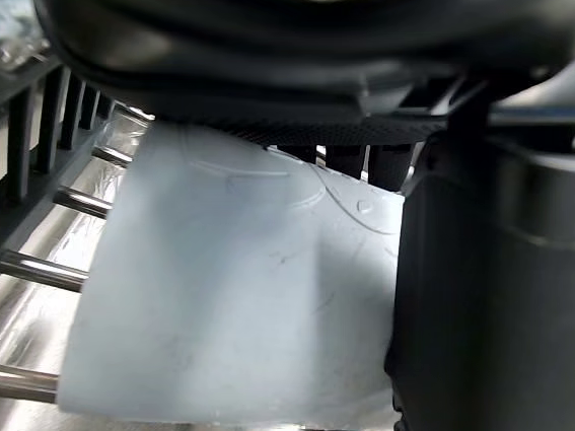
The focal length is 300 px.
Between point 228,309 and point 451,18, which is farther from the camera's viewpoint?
point 228,309

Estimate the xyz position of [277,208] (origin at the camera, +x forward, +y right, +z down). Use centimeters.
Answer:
(7.2, -0.2, -0.2)

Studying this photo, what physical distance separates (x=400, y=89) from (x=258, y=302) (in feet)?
0.165

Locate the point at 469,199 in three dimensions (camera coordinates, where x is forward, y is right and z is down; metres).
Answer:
(0.043, 0.027, -0.002)

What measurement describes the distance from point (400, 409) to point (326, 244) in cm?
4.0

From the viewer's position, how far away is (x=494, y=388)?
4.0 centimetres

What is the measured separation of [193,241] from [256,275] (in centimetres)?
1.5

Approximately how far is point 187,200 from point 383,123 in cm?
4.5

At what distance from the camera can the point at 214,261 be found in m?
0.067

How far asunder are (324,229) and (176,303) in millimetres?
36

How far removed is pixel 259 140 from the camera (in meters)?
0.077

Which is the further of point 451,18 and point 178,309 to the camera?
point 178,309

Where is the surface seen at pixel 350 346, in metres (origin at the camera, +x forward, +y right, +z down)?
(0.067, 0.014, 0.030)

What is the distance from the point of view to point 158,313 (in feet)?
0.204

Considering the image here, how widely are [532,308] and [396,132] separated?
41 millimetres

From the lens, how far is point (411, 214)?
5.8cm

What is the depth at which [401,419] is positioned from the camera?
0.062 metres

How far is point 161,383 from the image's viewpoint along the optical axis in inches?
2.39

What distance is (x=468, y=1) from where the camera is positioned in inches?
1.57

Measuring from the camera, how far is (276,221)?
71mm

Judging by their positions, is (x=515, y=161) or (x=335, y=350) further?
(x=335, y=350)
